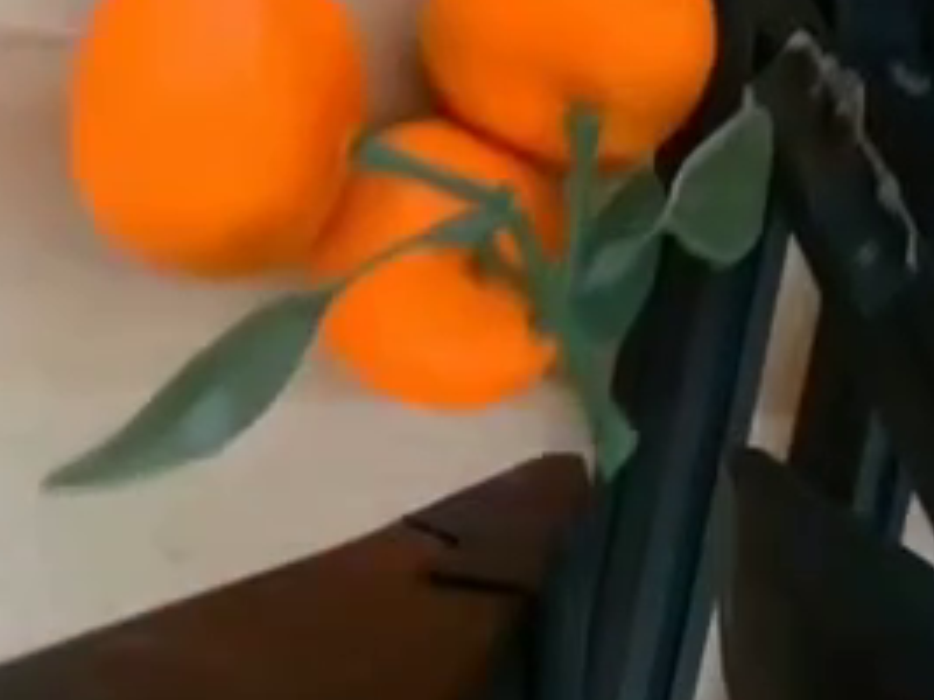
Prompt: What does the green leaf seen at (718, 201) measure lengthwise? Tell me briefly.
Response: A ruler laid along the green leaf seen at (718, 201) would read about 0.025 meters.

